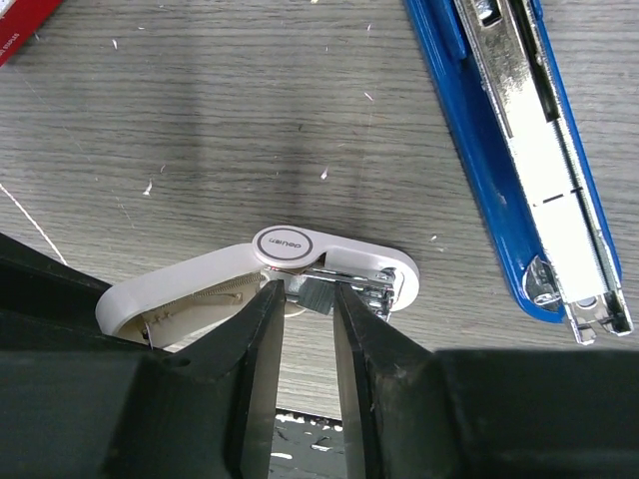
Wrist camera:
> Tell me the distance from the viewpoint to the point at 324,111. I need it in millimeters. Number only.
144
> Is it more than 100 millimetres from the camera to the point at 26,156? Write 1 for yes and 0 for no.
1
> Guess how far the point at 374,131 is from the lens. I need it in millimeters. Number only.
143
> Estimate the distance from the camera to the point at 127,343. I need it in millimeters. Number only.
117
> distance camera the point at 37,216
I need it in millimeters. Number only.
191
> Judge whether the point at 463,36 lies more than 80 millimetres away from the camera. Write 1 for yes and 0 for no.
1
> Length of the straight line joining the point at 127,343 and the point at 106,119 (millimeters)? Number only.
99
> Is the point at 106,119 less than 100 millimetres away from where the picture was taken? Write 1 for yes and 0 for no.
0
